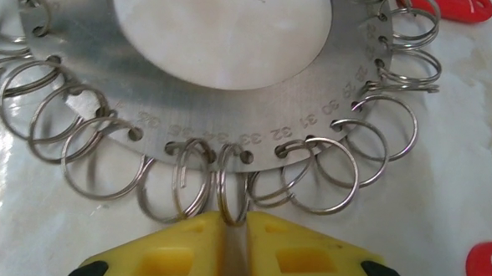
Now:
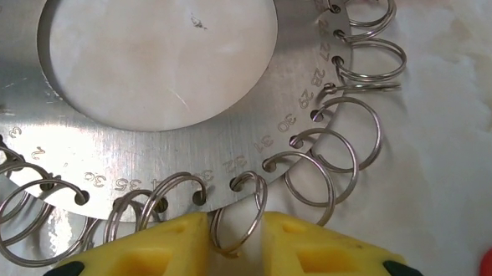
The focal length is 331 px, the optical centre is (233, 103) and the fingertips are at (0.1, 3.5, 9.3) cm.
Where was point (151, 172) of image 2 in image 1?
[204, 124]
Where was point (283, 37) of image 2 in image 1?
[335, 30]
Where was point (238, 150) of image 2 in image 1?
[286, 121]
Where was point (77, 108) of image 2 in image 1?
[134, 46]
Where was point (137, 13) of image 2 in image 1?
out of view
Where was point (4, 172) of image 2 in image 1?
[62, 94]
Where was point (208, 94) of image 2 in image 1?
[261, 62]
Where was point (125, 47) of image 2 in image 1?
out of view
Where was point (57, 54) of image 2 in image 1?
out of view
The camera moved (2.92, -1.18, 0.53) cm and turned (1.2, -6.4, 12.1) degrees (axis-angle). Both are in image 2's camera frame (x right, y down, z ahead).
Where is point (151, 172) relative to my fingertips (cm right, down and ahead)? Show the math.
In image 1: (204, 124)
Lens distortion: small
Without the rotation = (204, 124) rotated by (-1.2, 6.4, -12.1) degrees = (247, 133)
Parallax in x = 247 − 151 = 96 px
Pixels from centre = 247 − 233 = 14 px
Depth = (focal length × move right − pixels from centre × move ahead) ÷ parallax = (331 × 2.92 − 14 × 0.53) ÷ 96 = (966.52 − 7.42) ÷ 96 = 959.1 ÷ 96 = 10.0 cm
Right of the camera = (x − centre x) × depth ÷ focal length = (151 − 233) × 10.0 ÷ 331 = -2.5 cm
Down from the camera = (y − centre y) × depth ÷ focal length = (172 − 103) × 10.0 ÷ 331 = 2.1 cm
From the fingertips = (right, down, depth) − fingertips = (-2.5, 2.1, 10.0) − (0.1, 3.5, 9.3) = (-2.6, -1.4, 0.7) cm
If I closed now, would that point be between the fingertips? maybe
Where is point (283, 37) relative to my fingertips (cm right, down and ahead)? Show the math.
In image 1: (335, 30)
Lens distortion: small
Without the rotation = (335, 30) rotated by (-1.2, 6.4, -12.1) degrees = (358, 10)
Parallax in x = 358 − 283 = 75 px
Pixels from centre = 358 − 233 = 125 px
Depth = (focal length × move right − pixels from centre × move ahead) ÷ parallax = (331 × 2.92 − 125 × 0.53) ÷ 75 = (966.52 − 66.25) ÷ 75 = 900.27 ÷ 75 = 12.0 cm
Right of the camera = (x − centre x) × depth ÷ focal length = (283 − 233) × 12.0 ÷ 331 = 1.8 cm
Down from the camera = (y − centre y) × depth ÷ focal length = (37 − 103) × 12.0 ÷ 331 = -2.4 cm
From the fingertips = (right, down, depth) − fingertips = (1.8, -2.4, 12.0) − (0.1, 3.5, 9.3) = (1.7, -5.9, 2.7) cm
If I closed now, would that point be between the fingertips? no
